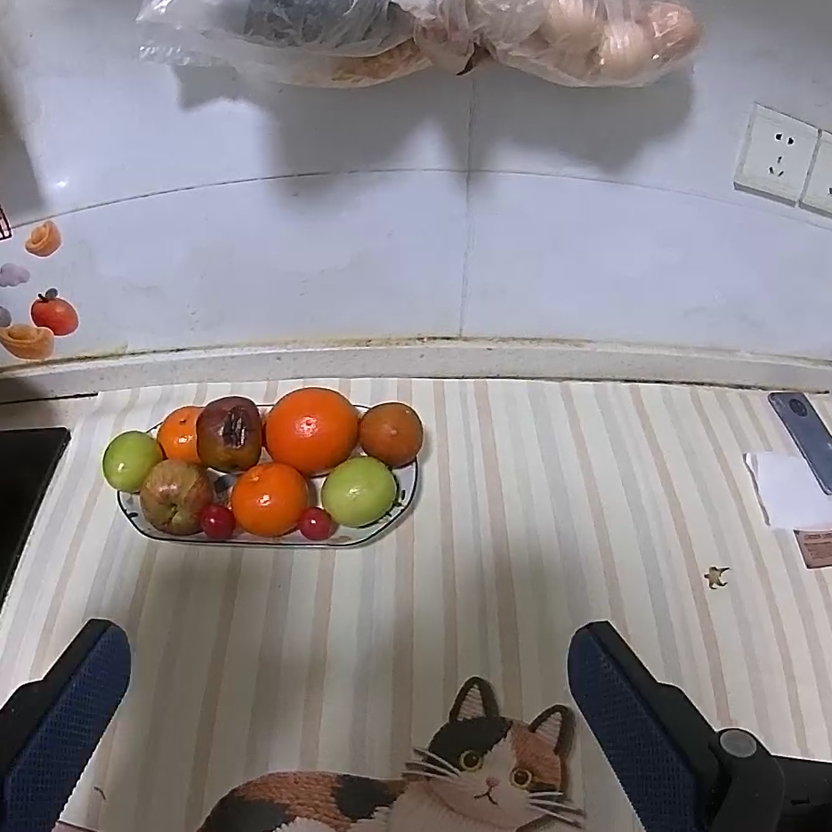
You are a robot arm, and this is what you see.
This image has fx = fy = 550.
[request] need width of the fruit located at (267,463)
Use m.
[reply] 0.061 metres
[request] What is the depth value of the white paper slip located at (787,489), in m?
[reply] 0.447 metres
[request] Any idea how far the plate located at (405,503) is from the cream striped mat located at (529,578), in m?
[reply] 0.122 metres
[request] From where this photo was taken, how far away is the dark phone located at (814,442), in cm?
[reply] 47.9 centimetres
